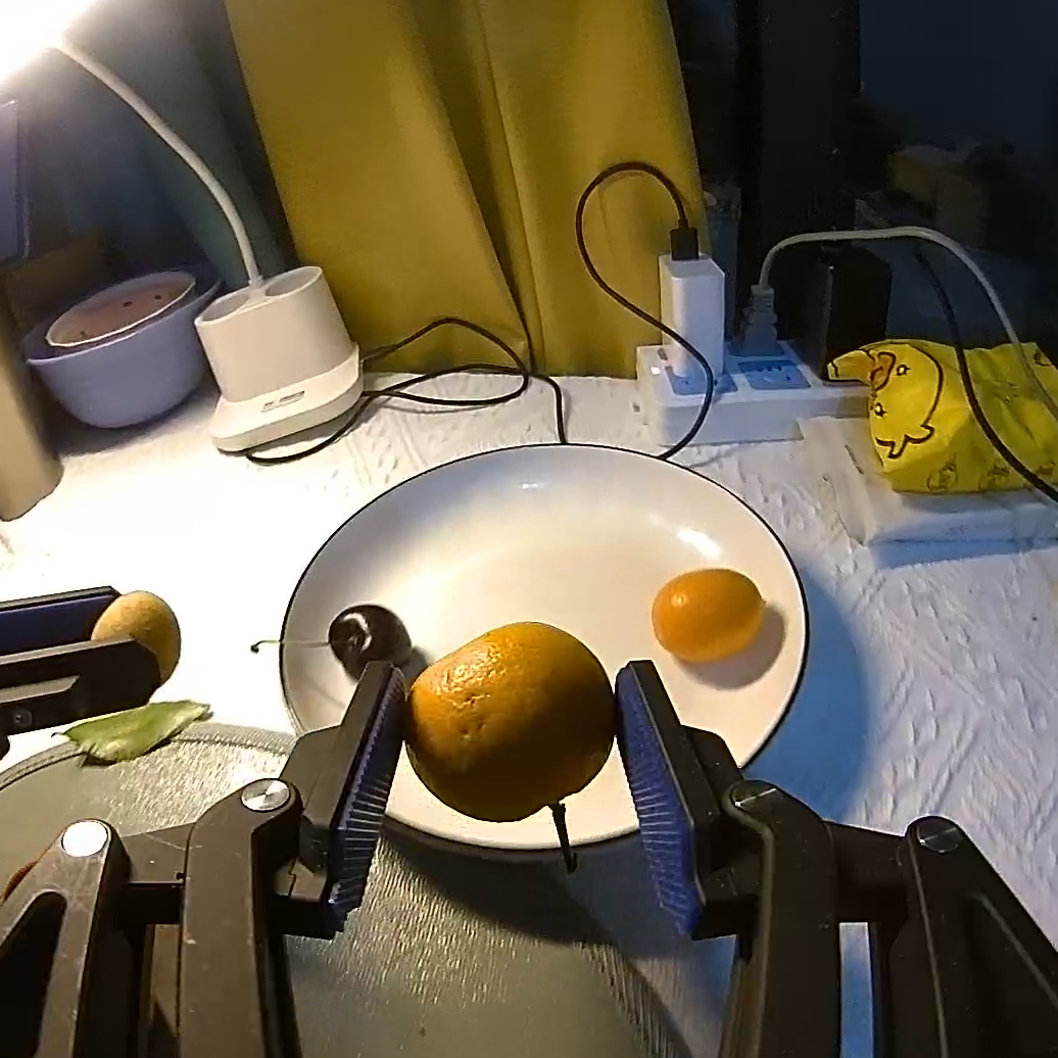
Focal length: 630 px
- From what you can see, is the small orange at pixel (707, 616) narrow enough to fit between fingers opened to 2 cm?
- No.
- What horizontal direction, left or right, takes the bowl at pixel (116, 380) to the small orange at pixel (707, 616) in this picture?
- Right.
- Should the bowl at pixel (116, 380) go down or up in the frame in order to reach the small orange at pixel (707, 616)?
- Down.
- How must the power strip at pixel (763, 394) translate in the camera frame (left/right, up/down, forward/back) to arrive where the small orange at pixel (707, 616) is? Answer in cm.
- Left 6.7 cm, down 9.3 cm, back 10.9 cm.
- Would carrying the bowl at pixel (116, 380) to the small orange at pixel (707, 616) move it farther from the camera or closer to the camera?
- Closer.
